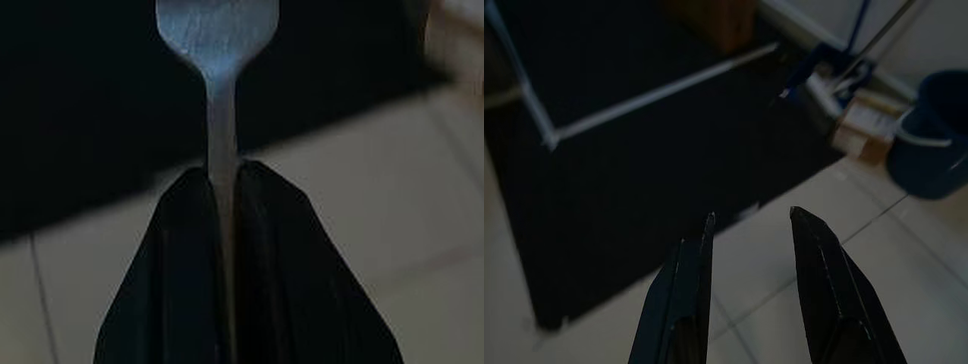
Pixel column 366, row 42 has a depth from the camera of 973 mm.
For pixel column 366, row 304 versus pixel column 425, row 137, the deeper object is pixel column 425, row 137.
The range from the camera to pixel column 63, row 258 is 858 mm.
